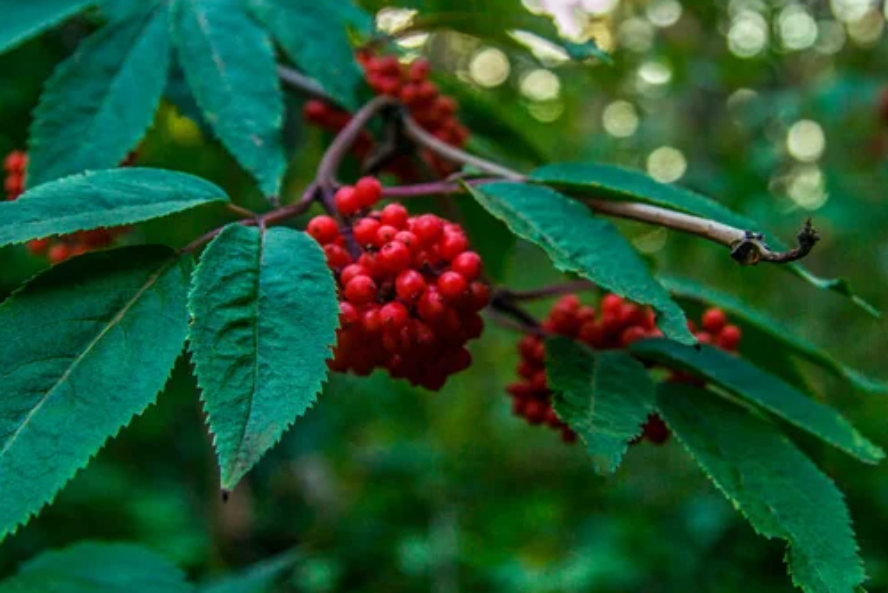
In the real world, the longest dimension of the cluster of ripe red berries at pixel (600, 337) is about 5.4 centimetres.
Measured from the camera, the closer of the cluster of ripe red berries at pixel (600, 337) and the green leaflet at pixel (31, 410) is the green leaflet.
A straight line from the green leaflet at pixel (31, 410) to the cluster of ripe red berries at pixel (600, 337) would be 13.4 centimetres long.
